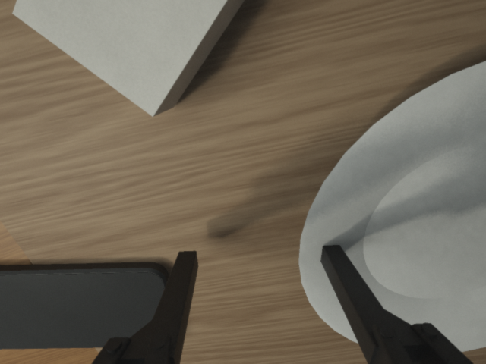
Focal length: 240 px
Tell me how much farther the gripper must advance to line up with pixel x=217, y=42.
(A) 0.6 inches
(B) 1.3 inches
A
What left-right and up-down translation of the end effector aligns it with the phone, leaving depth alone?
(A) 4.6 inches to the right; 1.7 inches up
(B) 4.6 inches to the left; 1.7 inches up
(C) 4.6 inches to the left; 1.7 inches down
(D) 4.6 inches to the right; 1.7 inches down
C
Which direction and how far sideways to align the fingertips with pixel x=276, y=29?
0.2 inches to the right
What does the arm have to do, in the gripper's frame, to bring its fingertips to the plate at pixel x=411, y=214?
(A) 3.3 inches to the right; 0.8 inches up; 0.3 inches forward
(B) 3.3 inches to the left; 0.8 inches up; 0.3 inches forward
A
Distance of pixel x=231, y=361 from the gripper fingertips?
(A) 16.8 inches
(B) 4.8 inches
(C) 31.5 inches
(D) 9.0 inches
B
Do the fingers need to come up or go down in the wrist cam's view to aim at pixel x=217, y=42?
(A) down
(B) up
B
